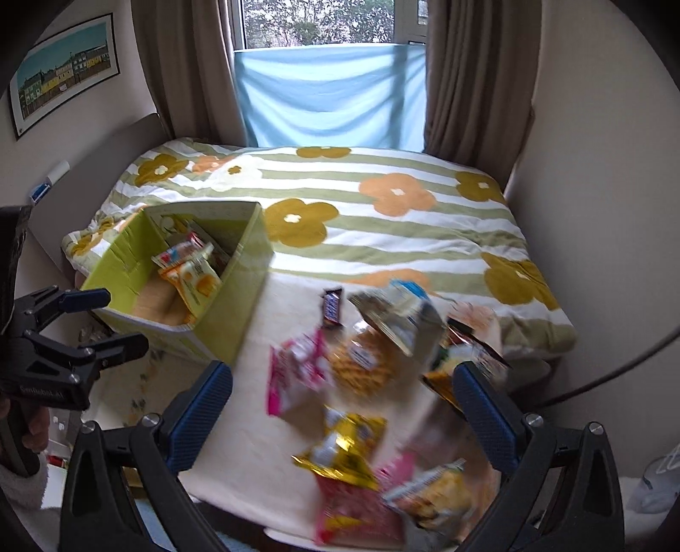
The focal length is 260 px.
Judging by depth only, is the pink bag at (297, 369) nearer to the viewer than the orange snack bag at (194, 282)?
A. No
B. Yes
B
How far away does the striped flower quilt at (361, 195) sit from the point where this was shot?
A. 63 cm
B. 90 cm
B
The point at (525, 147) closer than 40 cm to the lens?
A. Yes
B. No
B
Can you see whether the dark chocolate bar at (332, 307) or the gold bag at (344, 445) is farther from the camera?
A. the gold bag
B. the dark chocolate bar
B
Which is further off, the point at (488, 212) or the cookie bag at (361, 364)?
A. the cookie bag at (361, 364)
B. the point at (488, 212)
B
